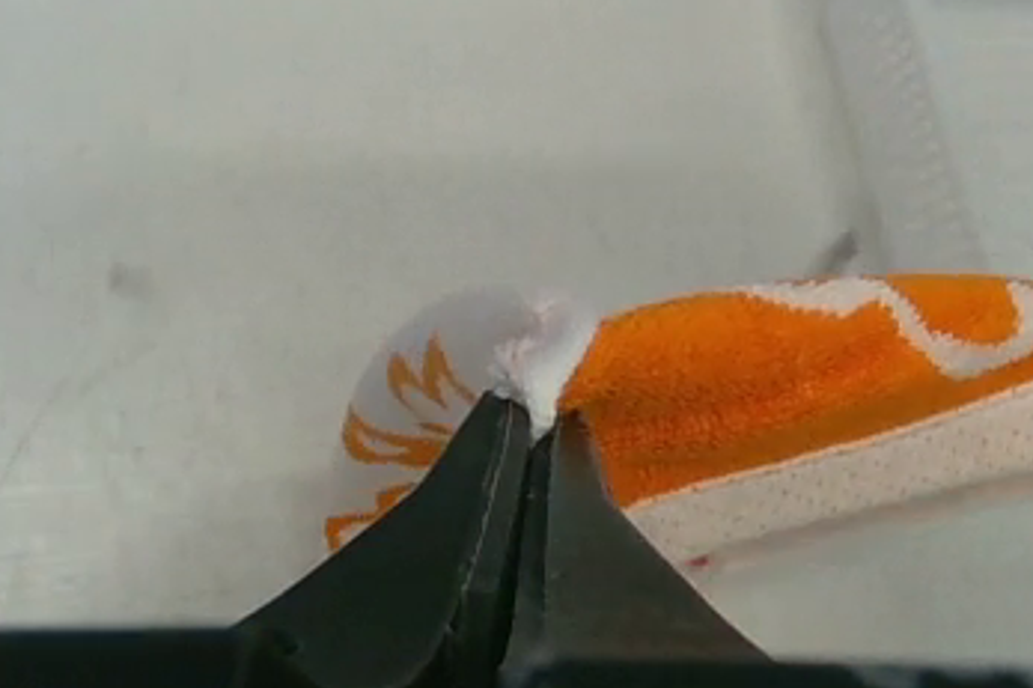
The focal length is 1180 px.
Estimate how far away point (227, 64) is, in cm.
50.8
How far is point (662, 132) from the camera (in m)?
0.603
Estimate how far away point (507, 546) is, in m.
0.097
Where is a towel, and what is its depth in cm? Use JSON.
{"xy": [760, 415], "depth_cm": 17.2}
